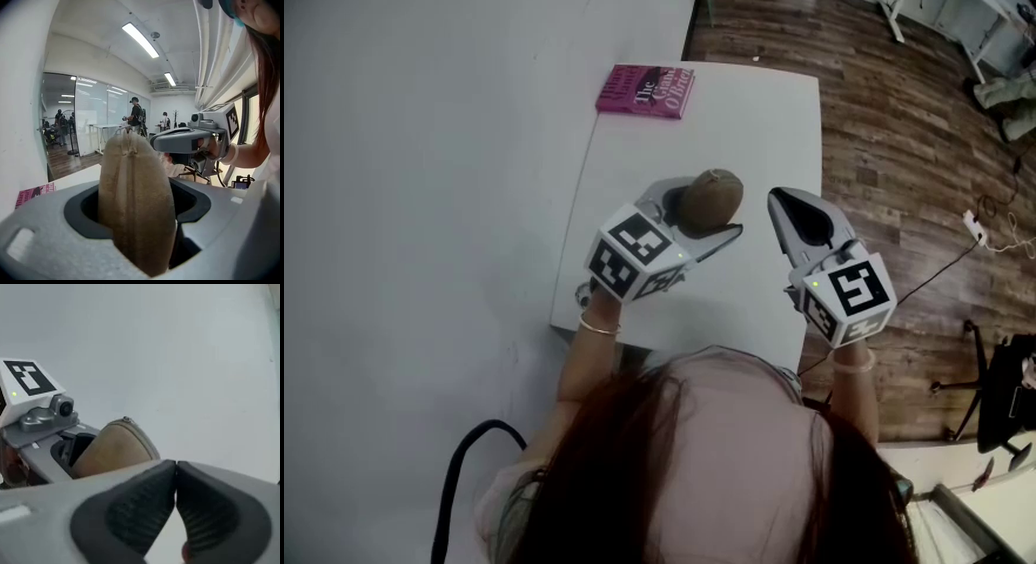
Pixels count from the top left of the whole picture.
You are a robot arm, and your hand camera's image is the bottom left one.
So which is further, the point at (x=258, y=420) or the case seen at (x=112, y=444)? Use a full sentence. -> Measured from the camera, the farther of the point at (x=258, y=420) and the case seen at (x=112, y=444) is the point at (x=258, y=420).
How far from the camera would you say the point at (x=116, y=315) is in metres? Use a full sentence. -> The point at (x=116, y=315) has a depth from the camera of 0.516 m.
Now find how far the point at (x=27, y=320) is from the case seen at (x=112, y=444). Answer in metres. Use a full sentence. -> The straight-line distance between the case seen at (x=112, y=444) and the point at (x=27, y=320) is 0.500 m.
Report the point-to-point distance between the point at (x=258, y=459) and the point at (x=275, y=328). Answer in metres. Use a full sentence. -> A straight line from the point at (x=258, y=459) to the point at (x=275, y=328) would be 1.536 m long.
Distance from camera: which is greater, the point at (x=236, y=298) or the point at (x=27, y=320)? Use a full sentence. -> Looking at the point at (x=236, y=298) and the point at (x=27, y=320), the one further back is the point at (x=236, y=298).
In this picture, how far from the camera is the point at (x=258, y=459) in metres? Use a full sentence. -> Looking through the camera, the point at (x=258, y=459) is about 1.144 m away.
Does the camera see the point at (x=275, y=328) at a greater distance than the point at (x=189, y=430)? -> Yes
